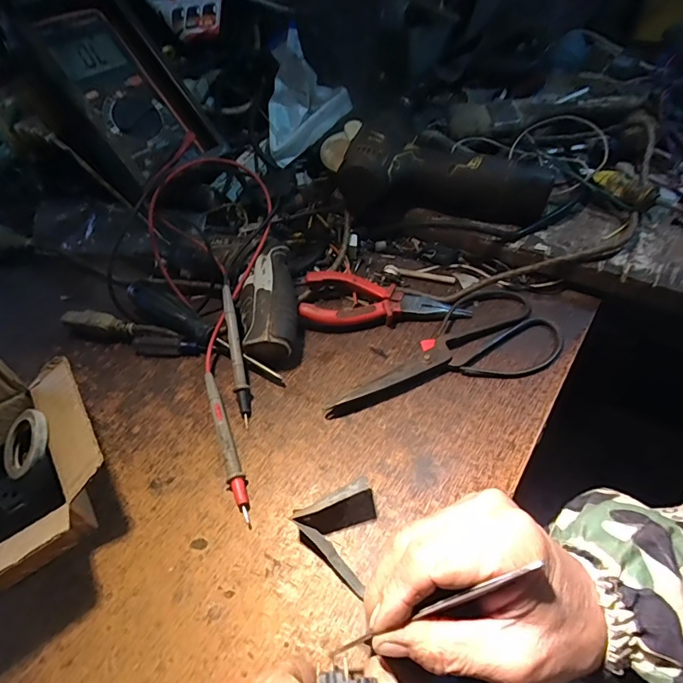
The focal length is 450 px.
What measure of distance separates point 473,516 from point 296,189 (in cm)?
41.7

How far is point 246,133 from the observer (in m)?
0.551

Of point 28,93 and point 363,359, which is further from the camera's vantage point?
point 28,93

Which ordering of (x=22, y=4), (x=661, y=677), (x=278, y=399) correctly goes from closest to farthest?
1. (x=661, y=677)
2. (x=278, y=399)
3. (x=22, y=4)

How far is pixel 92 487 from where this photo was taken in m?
0.318

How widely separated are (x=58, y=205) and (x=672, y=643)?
62.4cm

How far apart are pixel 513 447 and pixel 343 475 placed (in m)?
0.123

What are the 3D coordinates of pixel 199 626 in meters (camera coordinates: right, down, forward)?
(-0.082, 0.164, 0.262)

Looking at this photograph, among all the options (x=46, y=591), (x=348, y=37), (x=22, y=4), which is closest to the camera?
(x=46, y=591)

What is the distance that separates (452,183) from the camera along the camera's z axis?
0.451 metres

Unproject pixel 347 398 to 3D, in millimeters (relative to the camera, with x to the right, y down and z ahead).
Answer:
(4, 43, 342)

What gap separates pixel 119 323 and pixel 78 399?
113mm

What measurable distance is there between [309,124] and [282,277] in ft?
0.842

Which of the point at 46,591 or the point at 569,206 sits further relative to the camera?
the point at 569,206

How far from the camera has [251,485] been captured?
31.5cm

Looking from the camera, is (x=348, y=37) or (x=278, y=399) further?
(x=348, y=37)

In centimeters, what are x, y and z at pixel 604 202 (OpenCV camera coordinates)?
(25.6, -13.5, 44.3)

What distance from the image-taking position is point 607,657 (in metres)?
0.215

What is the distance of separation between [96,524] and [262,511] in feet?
0.355

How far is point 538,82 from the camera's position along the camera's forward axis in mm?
620

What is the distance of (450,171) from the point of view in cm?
43.2

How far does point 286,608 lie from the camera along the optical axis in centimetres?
26.6

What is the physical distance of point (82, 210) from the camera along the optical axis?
509 mm
